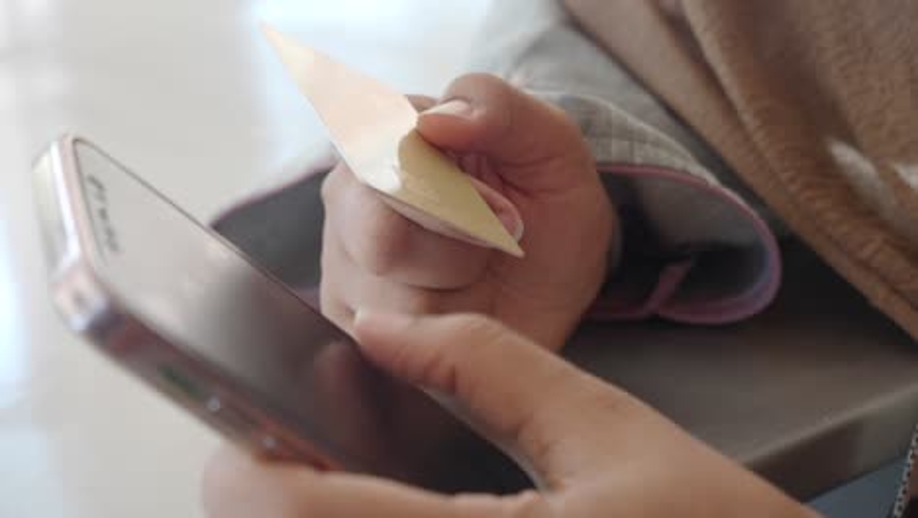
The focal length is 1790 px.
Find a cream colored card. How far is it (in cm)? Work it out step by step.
Location: (391, 146)
Edge pixels: (265, 28), (520, 256)
Size in pixels = sqrt((520 - 265)^2 + (256 - 28)^2) = 342 px
Physical size ≈ 10.0 cm
Distance = focal length * physical size / size in pixels = 1790 * 10.0 / 342 = 52.3 cm
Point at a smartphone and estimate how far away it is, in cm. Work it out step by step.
Location: (234, 336)
Edge pixels: (34, 183), (516, 489)
Size in pixels = sqrt((516 - 34)^2 + (489 - 183)^2) = 571 px
Physical size ≈ 12.7 cm
Distance = focal length * physical size / size in pixels = 1790 * 12.7 / 571 = 39.8 cm
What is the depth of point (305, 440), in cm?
39.3
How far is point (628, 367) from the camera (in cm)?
56.7
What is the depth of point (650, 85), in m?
0.63
